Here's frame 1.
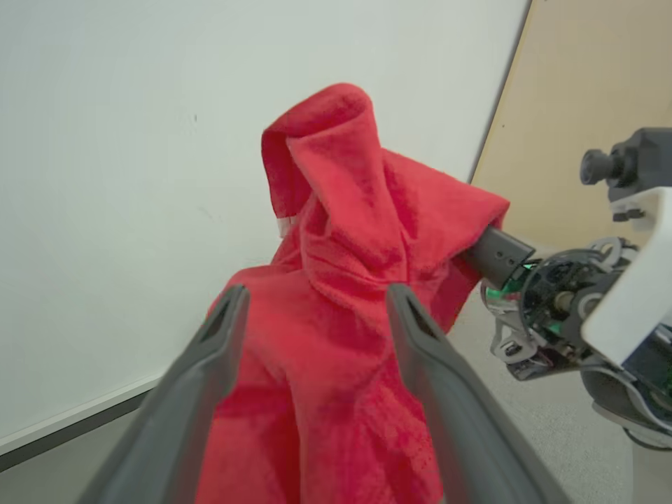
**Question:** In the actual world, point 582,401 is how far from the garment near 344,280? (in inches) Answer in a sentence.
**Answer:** The distance from point 582,401 to the garment near 344,280 is 19.6 in.

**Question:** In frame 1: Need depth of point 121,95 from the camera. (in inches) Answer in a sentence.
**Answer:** Seen from the camera, point 121,95 lies at a depth of 18.7 in.

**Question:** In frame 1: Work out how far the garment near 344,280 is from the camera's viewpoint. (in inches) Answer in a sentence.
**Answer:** The distance between the lens and the garment near 344,280 is 6.2 in.

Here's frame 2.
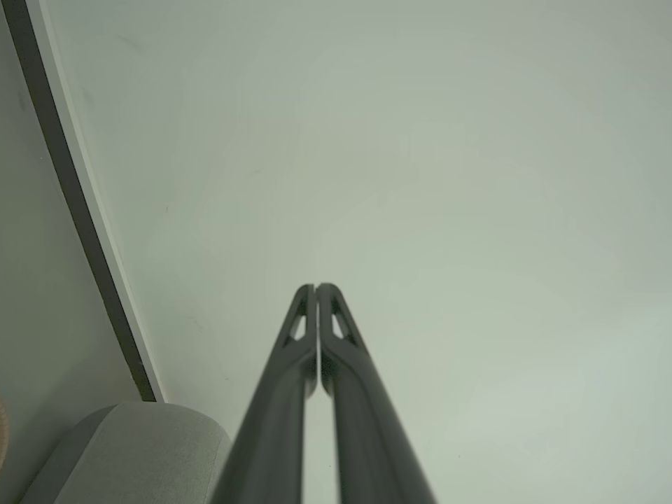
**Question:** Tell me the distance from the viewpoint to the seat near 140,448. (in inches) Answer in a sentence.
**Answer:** The distance between the camera and the seat near 140,448 comes out to 21.4 in.

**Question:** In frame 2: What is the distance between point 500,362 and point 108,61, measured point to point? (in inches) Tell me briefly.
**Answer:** The 3D distance between point 500,362 and point 108,61 comes to 39.9 in.

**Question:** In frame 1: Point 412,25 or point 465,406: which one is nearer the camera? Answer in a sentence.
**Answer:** Of point 412,25 and point 465,406, nearest the camera position is point 465,406.

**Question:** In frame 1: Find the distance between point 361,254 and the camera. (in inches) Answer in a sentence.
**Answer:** From where the picture was taken, point 361,254 is about 6.2 in away.

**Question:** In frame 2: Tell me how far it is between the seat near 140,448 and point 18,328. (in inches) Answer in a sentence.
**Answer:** A string stretched from the seat near 140,448 to point 18,328 would measure 11.4 in.

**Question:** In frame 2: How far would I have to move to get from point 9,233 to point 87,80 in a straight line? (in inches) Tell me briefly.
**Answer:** The 3D distance between point 9,233 and point 87,80 comes to 11.0 in.

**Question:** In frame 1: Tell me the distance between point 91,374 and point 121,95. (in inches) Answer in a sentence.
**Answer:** The direct distance between point 91,374 and point 121,95 works out to 19.1 in.

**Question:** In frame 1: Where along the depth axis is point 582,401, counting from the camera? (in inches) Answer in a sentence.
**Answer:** The estimated depth of point 582,401 from the camera is 18.6 in.

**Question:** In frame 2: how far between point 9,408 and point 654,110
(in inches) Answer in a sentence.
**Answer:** In the real scene, point 9,408 and point 654,110 are separated by 45.6 in, point to point.

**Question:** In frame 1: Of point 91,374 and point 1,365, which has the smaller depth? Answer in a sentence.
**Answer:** Of point 1,365 and point 91,374, the one nearer the lens is point 1,365.

